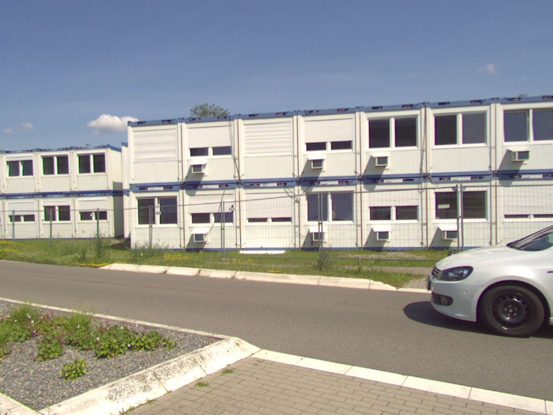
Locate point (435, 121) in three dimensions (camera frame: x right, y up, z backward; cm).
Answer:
(606, 320, -1771)

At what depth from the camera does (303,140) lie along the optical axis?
1803 centimetres

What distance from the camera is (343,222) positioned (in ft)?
59.0

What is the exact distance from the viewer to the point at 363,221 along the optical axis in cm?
1787

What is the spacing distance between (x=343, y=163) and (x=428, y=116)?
142 inches

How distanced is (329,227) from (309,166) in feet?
8.34

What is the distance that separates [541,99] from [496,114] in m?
1.57

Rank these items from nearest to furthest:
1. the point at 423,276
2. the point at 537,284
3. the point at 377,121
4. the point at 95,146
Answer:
the point at 537,284 → the point at 423,276 → the point at 377,121 → the point at 95,146

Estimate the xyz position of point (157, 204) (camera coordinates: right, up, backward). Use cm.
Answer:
(-516, 14, -1857)

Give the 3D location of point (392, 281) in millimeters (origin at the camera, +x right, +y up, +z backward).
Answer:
(2176, -1371, -8655)

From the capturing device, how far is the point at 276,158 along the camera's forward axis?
1812 centimetres

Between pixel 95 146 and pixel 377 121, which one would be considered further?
pixel 95 146

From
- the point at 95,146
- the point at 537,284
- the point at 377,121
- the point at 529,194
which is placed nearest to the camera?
the point at 537,284

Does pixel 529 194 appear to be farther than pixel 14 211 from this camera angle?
No

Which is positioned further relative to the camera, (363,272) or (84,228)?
(84,228)

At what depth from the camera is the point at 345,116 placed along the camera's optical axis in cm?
1789

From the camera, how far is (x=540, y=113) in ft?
62.7

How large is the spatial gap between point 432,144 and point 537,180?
3.92 metres

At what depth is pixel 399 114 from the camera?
58.3 feet

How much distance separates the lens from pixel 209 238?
60.2 feet

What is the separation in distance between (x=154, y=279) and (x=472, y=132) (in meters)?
19.3

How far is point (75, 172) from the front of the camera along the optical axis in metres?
25.7

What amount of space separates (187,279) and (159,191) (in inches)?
382
